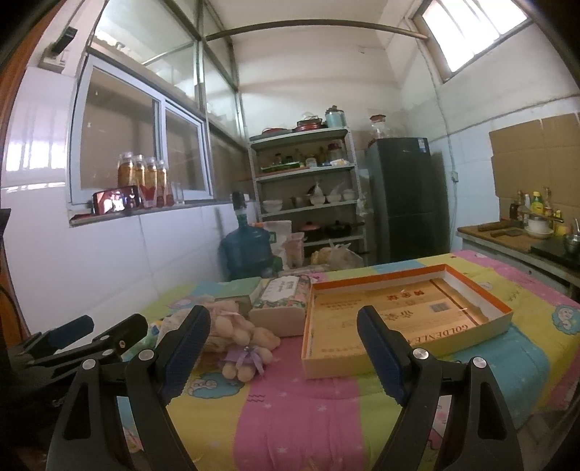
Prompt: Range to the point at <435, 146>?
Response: 1.739m

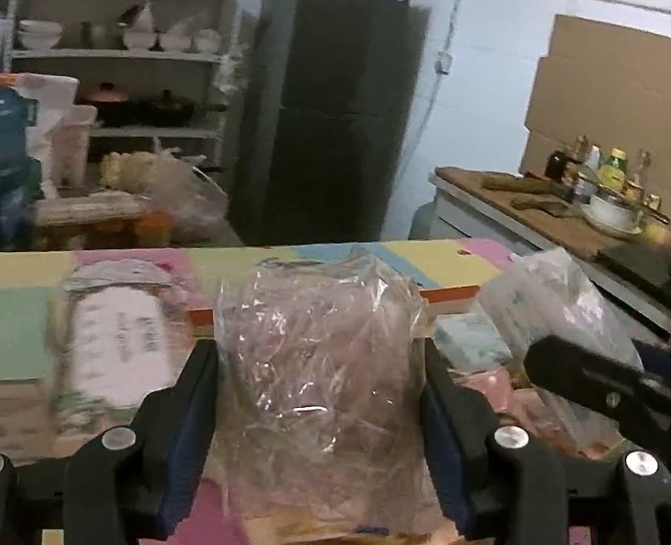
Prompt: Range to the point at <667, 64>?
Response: 1.073m

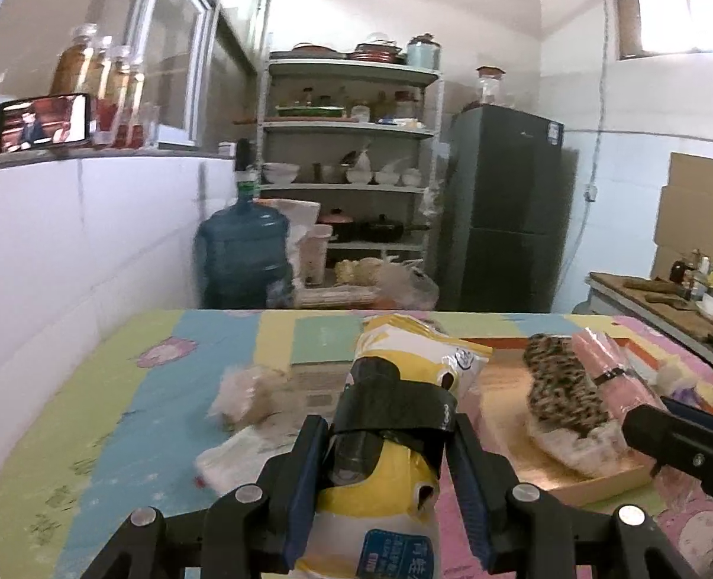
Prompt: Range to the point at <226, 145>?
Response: 1.369m

